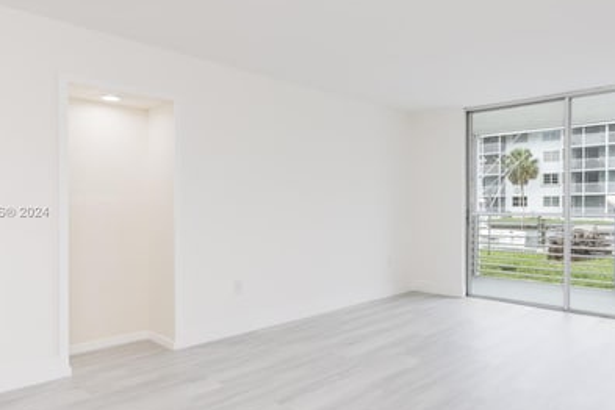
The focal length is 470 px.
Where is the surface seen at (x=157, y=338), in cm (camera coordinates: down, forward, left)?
(113, 410, 125)

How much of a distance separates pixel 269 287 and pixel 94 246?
1.54m

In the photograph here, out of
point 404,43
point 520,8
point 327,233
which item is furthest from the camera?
point 327,233

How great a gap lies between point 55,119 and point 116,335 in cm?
185

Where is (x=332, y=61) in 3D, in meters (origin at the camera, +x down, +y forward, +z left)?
(-1.21, 4.02, -0.22)

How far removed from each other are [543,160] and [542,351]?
8.31 feet

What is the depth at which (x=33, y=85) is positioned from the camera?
10.5ft

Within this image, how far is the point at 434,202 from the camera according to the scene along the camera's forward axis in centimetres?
591

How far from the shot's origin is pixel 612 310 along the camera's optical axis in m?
4.69

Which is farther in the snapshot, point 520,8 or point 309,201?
point 309,201

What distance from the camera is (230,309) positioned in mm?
4238

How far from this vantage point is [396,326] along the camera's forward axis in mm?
4403

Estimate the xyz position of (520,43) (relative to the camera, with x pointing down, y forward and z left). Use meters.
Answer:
(-1.20, 3.38, -1.58)

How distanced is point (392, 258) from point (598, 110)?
2874 mm

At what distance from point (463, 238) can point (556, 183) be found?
1223mm

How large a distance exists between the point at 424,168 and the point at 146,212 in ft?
11.3

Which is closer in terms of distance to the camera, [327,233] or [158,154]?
[158,154]

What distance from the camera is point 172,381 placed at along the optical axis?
3.18 meters

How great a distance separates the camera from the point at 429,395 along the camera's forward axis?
2792 mm

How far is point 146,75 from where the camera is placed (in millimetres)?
3719

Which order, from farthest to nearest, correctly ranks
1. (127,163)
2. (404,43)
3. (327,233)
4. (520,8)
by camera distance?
(327,233)
(127,163)
(404,43)
(520,8)

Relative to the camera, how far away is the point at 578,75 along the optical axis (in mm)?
4172

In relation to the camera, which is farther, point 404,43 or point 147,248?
point 147,248
